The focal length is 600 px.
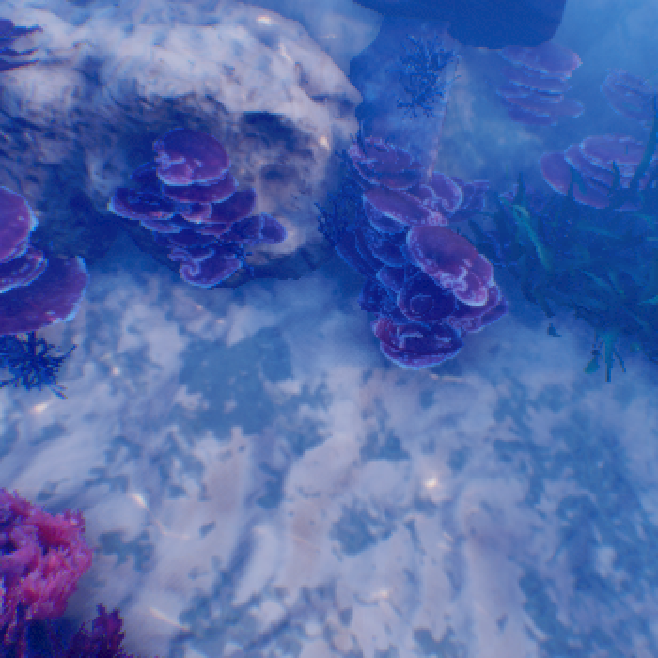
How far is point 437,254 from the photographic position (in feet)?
18.9

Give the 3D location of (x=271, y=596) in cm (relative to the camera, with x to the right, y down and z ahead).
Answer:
(-41, 204, 483)

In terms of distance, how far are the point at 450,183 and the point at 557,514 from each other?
388cm

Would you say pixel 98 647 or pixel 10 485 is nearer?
pixel 98 647

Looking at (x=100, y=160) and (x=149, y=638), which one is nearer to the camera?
(x=149, y=638)

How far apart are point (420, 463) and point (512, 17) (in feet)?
18.4

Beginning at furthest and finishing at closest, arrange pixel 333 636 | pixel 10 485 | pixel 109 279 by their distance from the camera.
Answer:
pixel 109 279 > pixel 10 485 > pixel 333 636

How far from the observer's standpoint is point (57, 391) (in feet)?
18.4

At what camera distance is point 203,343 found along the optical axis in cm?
636

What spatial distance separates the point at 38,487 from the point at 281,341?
2.52 meters

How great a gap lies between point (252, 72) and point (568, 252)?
13.6ft

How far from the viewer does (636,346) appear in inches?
252

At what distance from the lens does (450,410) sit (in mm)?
6157

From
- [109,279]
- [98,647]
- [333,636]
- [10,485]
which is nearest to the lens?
[98,647]

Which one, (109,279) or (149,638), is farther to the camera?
(109,279)

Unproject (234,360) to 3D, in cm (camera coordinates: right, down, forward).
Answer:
(-94, 29, 632)

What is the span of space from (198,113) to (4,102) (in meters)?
1.69

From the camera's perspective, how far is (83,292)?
6.14 meters

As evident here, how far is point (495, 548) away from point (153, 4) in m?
6.38

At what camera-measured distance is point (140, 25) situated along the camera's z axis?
606cm

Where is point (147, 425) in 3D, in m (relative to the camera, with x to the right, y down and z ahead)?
(-1.65, 0.87, 5.81)

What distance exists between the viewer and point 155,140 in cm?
592

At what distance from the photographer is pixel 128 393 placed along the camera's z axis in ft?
19.6
